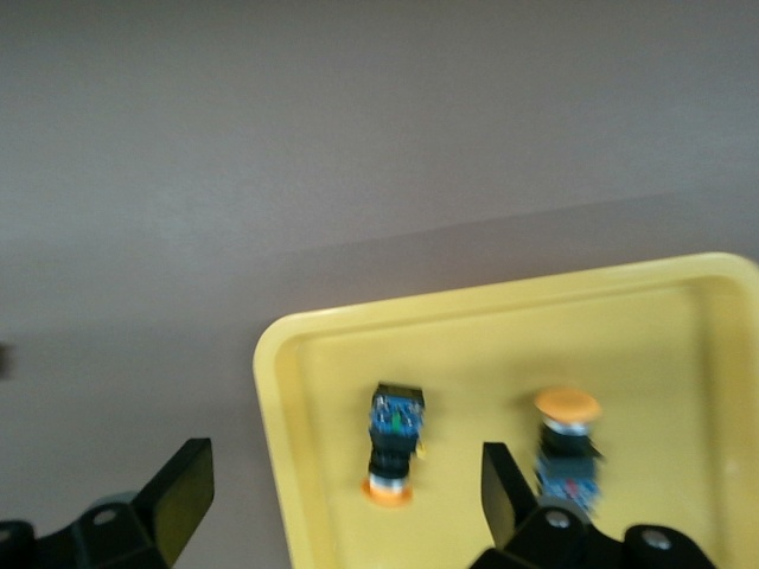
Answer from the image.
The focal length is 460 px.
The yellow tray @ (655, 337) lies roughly 25.0 centimeters from the fingertips.
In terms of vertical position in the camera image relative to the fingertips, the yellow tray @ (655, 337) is further up.
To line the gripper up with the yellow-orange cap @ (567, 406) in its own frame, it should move 13.3 centimeters to the right and 3.4 centimeters down.
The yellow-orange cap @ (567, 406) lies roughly 19.0 centimeters from the fingertips.
